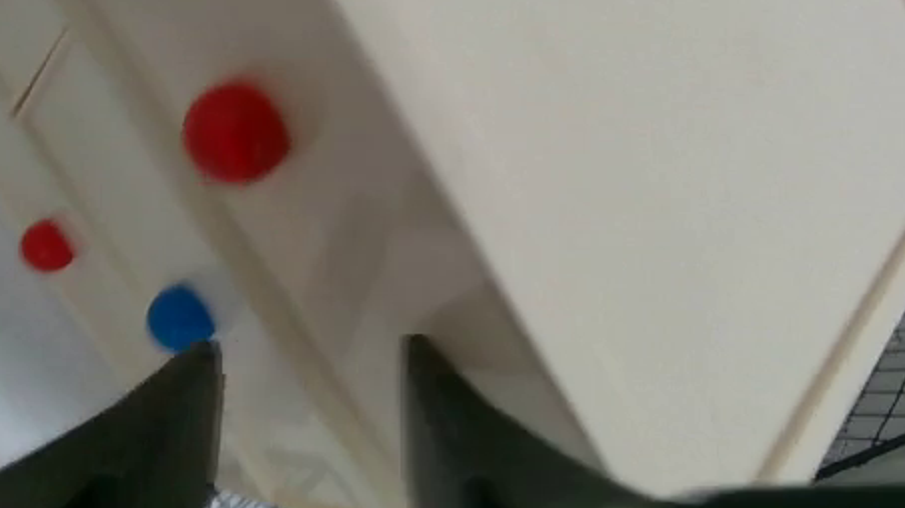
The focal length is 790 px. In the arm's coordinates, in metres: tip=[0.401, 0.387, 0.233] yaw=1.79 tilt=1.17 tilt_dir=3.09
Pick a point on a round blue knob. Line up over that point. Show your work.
Round blue knob: pixel (181, 321)
Spot straight below the gripper: (63, 392)
Gap right in the picture ≈ 0.001 m
Gap up in the picture ≈ 0.014 m
Picture right, in the arm's axes = (cos(yaw), sin(yaw)) = (cos(1.79), sin(1.79)) = (-0.217, 0.976)
Picture up, in the arm's axes = (-sin(yaw), cos(yaw)) = (-0.976, -0.217)
Move = gap right × picture right + gap up × picture up = 0.001 × (-0.217, 0.976) + 0.014 × (-0.976, -0.217) = (-0.014, -0.002) m
New position = tip + move = (0.401, 0.387) + (-0.014, -0.002) = (0.387, 0.385) m
Length of the move = √((-0.014)² + (-0.002)²) = 0.014 m
Lined up before the move (within 0.02 m)? 0.014 < 0.02, so yes
